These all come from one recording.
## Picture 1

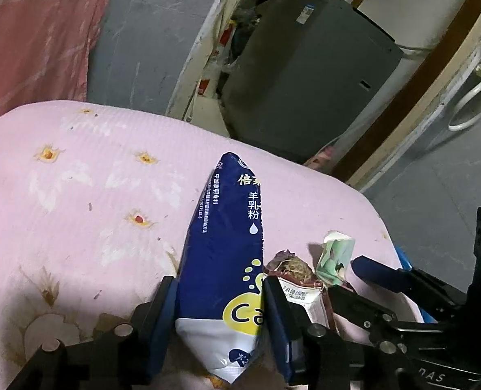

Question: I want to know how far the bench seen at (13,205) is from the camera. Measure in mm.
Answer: 93 mm or so.

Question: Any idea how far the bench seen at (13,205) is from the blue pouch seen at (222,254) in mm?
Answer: Straight line: 122 mm.

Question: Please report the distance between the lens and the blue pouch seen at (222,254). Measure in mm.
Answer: The blue pouch seen at (222,254) sits about 129 mm away.

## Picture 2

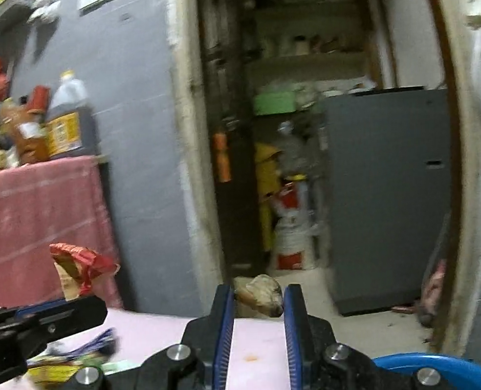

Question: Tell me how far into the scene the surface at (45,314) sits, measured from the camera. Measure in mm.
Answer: The depth is 121 mm.

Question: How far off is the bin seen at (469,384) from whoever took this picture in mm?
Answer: I'd estimate 239 mm.

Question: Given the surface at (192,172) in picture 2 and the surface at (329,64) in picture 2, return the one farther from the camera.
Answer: The surface at (329,64) in picture 2 is more distant.

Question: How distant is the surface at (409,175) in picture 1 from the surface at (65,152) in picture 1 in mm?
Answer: Estimated: 1028 mm.

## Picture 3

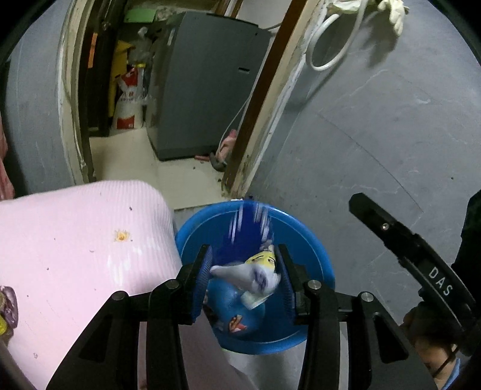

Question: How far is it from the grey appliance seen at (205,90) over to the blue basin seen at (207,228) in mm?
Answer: Just about 779 mm.

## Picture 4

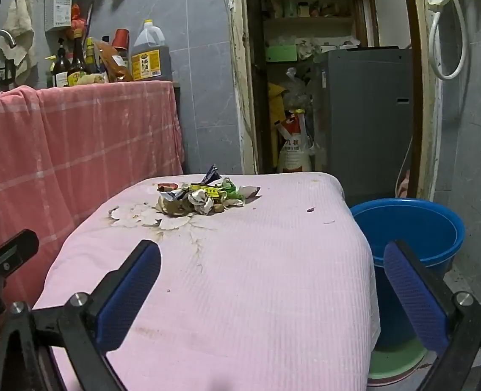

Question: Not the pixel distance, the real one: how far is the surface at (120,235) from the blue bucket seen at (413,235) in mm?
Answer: Roughly 612 mm in a straight line.

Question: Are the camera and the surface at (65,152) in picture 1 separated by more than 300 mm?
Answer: No

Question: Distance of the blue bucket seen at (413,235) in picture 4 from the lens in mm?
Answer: 517 mm or so.

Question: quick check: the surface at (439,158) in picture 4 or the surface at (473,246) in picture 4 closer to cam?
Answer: The surface at (473,246) in picture 4 is the nearer one.

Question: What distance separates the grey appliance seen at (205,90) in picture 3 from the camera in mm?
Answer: Its depth is about 793 mm.

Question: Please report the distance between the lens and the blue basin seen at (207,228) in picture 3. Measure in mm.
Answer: Around 326 mm.

